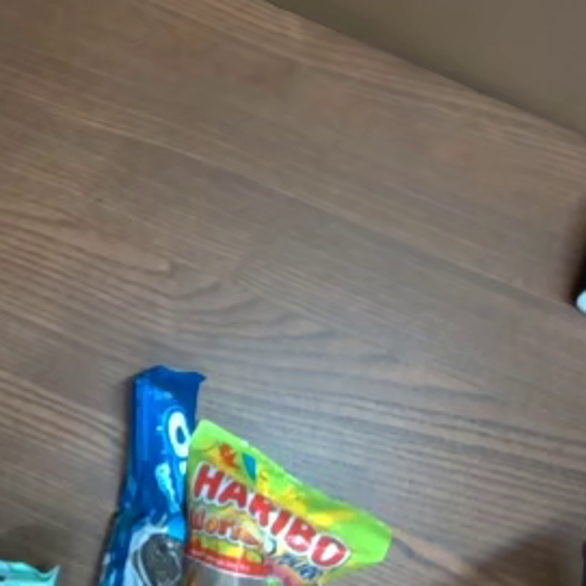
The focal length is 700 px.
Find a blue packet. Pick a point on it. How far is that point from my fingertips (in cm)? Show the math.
Where the fingertips would meet: pixel (197, 548), depth ~ 9.5 cm
Blue packet: pixel (141, 569), depth ~ 44.1 cm
Ahead = object depth - fingertip depth = 44.1 - 9.5 = 34.6 cm
Right of the fingertips ~ -3.9 cm
Down from the fingertips ~ 13.6 cm
Distance = sqrt(ahead**2 + right**2 + down**2) = sqrt(34.6**2 + (-3.9)**2 + 13.6**2) = 37.4 cm
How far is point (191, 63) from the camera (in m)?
0.581
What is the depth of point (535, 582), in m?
0.500
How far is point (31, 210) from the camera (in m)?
0.529
